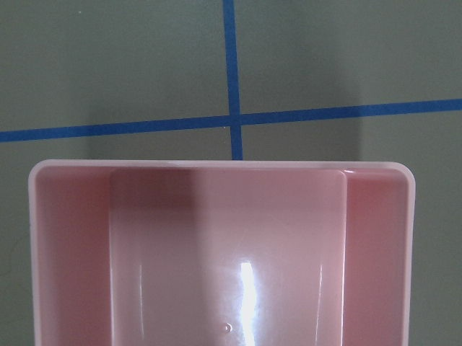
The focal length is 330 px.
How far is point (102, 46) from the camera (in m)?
0.31
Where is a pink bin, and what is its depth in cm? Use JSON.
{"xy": [156, 252], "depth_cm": 31.8}
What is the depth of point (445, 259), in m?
0.31
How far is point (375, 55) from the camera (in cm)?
30.0
